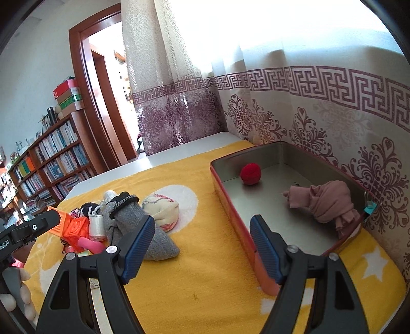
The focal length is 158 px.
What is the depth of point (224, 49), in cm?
34.2
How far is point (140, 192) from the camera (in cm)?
38.0
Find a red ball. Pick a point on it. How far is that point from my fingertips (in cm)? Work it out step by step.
Where the fingertips would meet: pixel (203, 218), depth ≈ 12.9 cm
Red ball: pixel (250, 174), depth ≈ 28.2 cm
Forward = object depth - fingertip depth = 28.2 - 12.9 = 15.3 cm
Right of the fingertips ≈ 9.0 cm
Down from the fingertips ≈ -3.9 cm
Total distance = √(forward² + right² + down²) = √(15.3² + 9.0² + (-3.9)²) = 18.2 cm
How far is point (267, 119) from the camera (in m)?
0.317
